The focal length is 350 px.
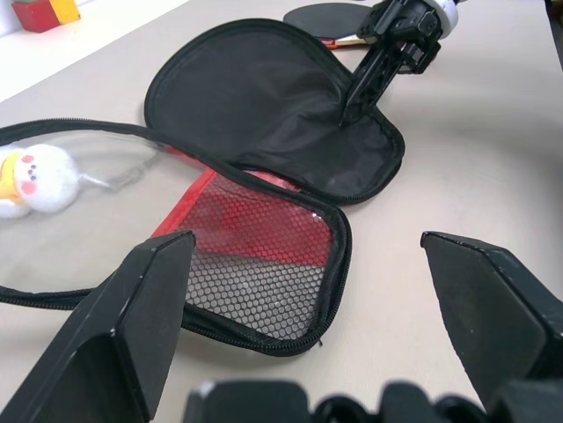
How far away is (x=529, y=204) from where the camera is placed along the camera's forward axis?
0.862 feet

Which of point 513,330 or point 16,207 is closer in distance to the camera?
point 513,330

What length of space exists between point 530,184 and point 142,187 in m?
0.316

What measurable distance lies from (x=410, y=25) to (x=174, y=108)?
0.761ft

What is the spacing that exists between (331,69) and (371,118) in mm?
74

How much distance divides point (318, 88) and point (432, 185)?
160 millimetres

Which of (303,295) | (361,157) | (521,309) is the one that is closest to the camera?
(521,309)

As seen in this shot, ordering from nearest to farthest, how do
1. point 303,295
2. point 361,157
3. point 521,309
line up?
1. point 521,309
2. point 303,295
3. point 361,157

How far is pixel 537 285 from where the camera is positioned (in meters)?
0.066

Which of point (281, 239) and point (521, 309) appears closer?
point (521, 309)

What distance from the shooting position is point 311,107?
0.346m

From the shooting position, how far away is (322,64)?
371mm

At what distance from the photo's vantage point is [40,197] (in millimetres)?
276

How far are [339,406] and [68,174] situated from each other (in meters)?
0.308

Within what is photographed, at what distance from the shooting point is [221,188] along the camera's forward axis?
26.9 centimetres

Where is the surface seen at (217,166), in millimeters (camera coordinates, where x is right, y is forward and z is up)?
(-51, 279, 36)

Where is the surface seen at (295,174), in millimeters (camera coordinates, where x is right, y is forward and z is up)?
(10, 286, 31)

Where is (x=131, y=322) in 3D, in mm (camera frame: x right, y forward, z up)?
(-27, 63, -20)

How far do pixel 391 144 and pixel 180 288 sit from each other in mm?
275

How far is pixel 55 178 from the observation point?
28.5cm

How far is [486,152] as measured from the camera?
0.306 meters

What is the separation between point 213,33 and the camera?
39.0 cm

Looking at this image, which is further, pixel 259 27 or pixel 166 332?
pixel 259 27
